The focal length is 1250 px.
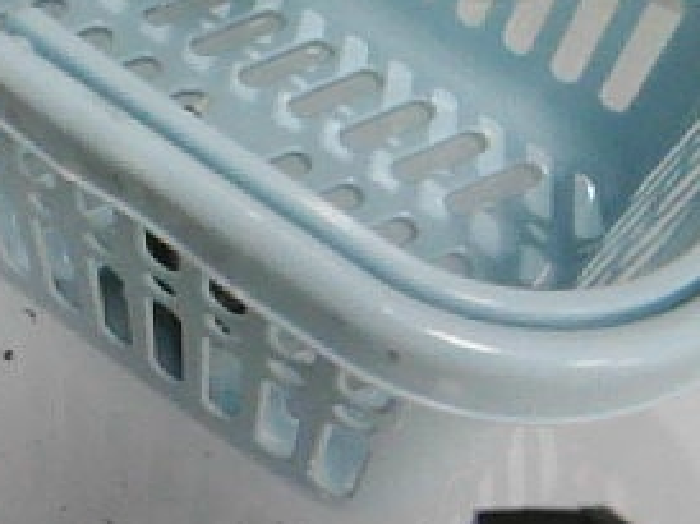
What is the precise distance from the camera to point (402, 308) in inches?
8.15

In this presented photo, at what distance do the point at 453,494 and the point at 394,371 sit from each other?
0.19 m

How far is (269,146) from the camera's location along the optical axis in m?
0.43

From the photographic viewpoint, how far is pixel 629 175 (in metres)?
0.44

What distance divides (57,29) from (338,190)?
0.21 m

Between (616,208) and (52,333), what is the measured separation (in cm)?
19.2

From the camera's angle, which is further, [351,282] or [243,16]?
[243,16]

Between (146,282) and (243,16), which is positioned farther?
(243,16)

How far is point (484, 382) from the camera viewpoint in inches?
8.26

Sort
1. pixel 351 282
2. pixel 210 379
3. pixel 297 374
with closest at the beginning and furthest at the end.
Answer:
pixel 351 282
pixel 297 374
pixel 210 379

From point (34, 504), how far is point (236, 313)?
109mm

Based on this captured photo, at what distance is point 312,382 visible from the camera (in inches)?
11.67

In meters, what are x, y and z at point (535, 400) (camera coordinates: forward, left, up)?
(0.213, -0.030, -0.023)

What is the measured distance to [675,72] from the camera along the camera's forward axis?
40.6cm

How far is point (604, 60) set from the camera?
1.389ft

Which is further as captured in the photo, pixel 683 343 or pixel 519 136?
pixel 519 136

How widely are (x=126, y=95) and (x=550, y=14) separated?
0.23m

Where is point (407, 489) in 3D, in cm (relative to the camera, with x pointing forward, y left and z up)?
(38.7, -1.7, -6.9)

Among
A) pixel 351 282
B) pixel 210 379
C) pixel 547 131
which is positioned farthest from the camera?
pixel 547 131

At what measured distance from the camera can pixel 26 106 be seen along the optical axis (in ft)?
0.72

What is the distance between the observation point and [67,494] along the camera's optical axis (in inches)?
14.71

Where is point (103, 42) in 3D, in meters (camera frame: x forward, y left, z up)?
(0.451, 0.089, 0.080)

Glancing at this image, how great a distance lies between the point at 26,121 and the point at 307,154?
217 mm
